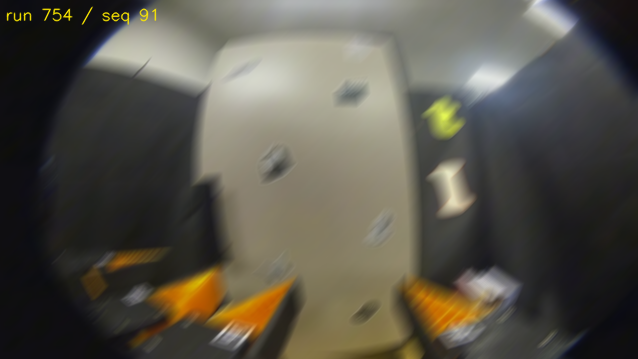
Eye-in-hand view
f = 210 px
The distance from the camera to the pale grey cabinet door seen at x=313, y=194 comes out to 28.5 cm.
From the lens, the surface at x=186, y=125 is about 95.7 cm away.
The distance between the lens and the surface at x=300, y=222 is 27.9 cm.
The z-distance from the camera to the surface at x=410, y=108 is 30.7 cm.
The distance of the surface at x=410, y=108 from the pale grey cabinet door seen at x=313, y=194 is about 22.8 cm.
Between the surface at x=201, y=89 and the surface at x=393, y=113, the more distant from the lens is the surface at x=201, y=89.
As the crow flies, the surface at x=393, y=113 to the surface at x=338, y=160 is 13.3 cm.
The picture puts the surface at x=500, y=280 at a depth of 30.0 cm.
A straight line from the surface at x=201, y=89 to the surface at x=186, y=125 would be 35.5 cm long.
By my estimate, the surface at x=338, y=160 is 29.3 cm from the camera.
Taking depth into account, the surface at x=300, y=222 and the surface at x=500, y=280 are 52.1 cm apart.
